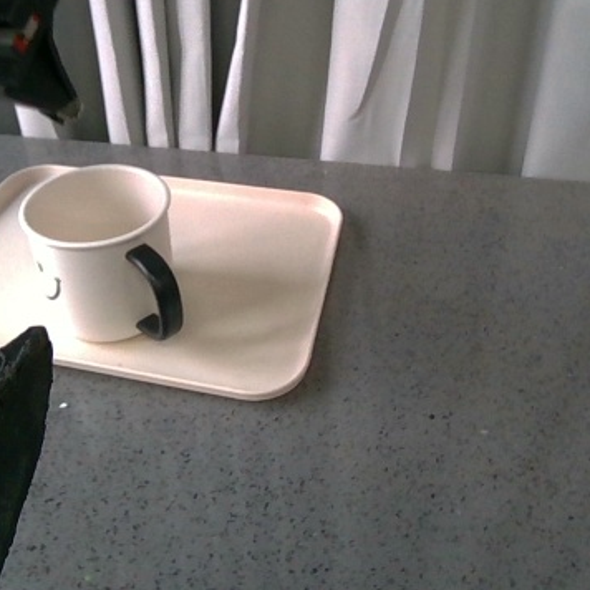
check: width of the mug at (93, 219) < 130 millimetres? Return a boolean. true
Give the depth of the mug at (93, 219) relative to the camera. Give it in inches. 18.0 inches
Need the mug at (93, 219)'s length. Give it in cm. 11.7 centimetres
